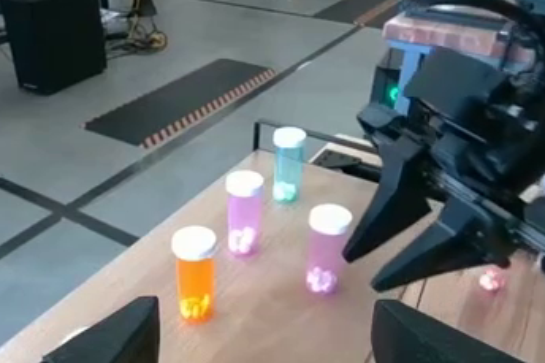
Input: Suppose a tracker confused the two and placed the pink bottle @ [330, 219] at the white ribbed cap @ [246, 183]'s location. In the image, is its error toward the left or right?
Output: Left
Input: If sunlight bounced off a mirror at the white ribbed cap @ [246, 183] and landed on the pink bottle @ [330, 219], which way in the frame would the reflected light travel, right or left?
Output: Right
